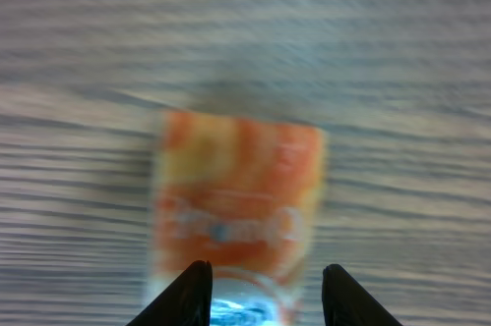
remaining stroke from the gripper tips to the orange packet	3 centimetres
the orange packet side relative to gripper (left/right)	Left
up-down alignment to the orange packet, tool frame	Up: 2 centimetres
